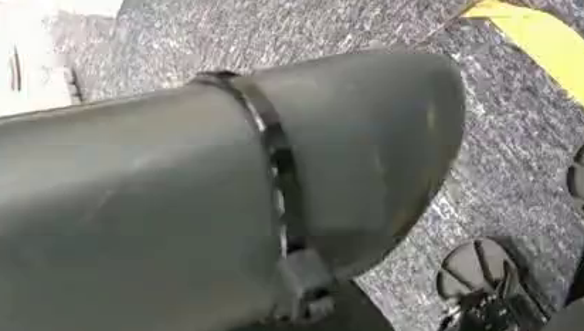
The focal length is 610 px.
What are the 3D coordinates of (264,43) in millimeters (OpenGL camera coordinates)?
(-39, 164, -804)

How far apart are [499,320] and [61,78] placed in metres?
1.078

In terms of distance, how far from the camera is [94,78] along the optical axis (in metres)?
1.192

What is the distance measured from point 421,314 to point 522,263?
13.0cm

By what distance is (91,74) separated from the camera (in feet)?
3.928

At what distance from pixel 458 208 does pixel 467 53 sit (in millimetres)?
154

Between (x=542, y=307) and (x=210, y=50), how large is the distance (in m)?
0.553

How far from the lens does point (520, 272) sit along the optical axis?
0.588m

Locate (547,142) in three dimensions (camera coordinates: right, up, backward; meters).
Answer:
(0.224, 0.022, -0.559)

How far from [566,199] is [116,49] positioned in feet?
2.727

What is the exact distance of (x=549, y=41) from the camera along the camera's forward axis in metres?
0.546

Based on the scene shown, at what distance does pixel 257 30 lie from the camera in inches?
31.93

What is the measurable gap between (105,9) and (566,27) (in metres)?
0.862

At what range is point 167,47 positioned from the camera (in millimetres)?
976

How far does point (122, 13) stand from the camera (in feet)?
3.537

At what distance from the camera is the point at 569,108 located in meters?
0.542

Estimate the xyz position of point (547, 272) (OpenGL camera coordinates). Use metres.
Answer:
(0.225, -0.093, -0.574)

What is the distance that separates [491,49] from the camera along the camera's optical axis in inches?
23.03
